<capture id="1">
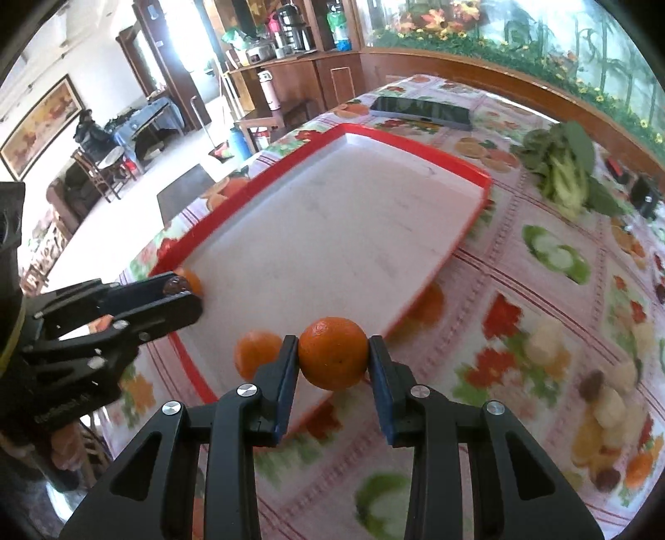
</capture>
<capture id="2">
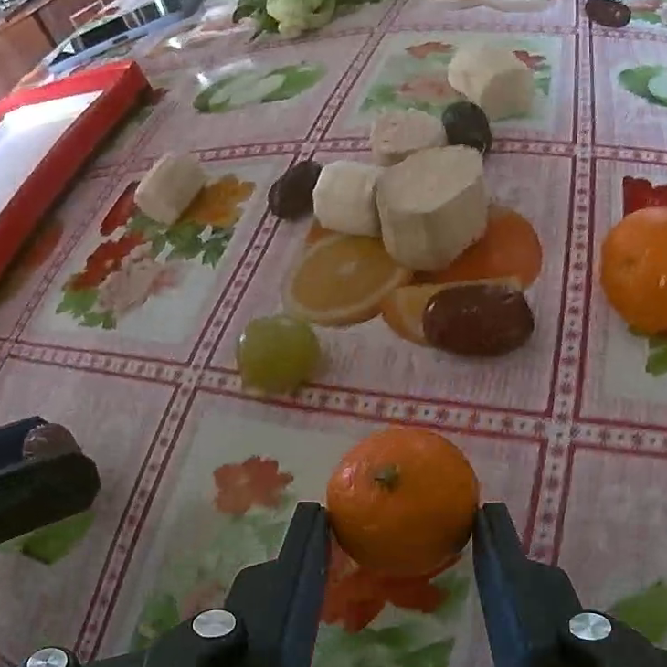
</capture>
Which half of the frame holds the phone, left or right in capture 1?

Right

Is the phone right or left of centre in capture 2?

Left

